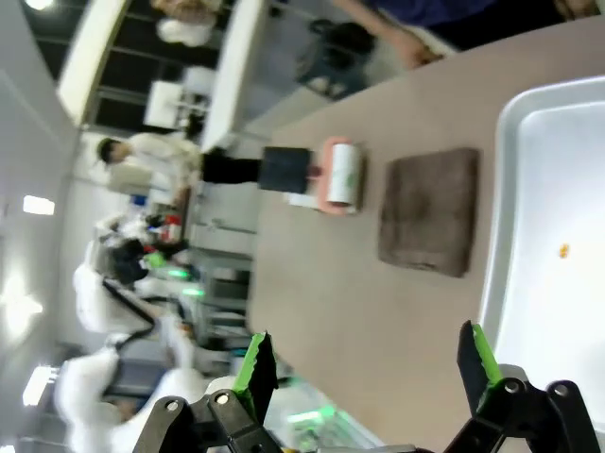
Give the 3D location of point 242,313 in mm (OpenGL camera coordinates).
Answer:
(-363, -511, -2228)

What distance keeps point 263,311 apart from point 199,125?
4.09m

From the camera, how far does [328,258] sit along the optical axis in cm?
65.2

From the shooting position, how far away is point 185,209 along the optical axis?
82.34 inches

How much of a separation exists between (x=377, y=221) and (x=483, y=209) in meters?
0.20

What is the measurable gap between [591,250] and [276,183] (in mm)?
474

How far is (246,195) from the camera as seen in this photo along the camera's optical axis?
3552 mm

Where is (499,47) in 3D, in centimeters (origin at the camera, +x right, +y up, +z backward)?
(26.6, 24.9, -35.0)

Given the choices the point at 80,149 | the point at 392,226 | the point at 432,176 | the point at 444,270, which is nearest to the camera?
the point at 444,270

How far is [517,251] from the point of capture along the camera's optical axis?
319mm

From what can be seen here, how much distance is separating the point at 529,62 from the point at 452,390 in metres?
0.41

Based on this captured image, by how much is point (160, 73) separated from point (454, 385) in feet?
20.10

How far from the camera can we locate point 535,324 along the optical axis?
0.29m

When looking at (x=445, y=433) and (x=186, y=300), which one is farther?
(x=186, y=300)

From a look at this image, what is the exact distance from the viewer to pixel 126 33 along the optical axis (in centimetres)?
464.8

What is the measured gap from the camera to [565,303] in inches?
10.20

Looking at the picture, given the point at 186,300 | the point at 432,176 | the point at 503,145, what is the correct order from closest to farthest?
the point at 503,145 → the point at 432,176 → the point at 186,300

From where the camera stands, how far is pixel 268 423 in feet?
2.59

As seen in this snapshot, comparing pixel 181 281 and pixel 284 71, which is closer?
pixel 181 281

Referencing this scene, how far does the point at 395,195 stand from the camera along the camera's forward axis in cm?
48.8

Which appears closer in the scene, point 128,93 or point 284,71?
point 284,71

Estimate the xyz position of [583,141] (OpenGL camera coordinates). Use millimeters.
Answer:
(291, 97, -254)

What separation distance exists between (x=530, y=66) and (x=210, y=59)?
20.096ft
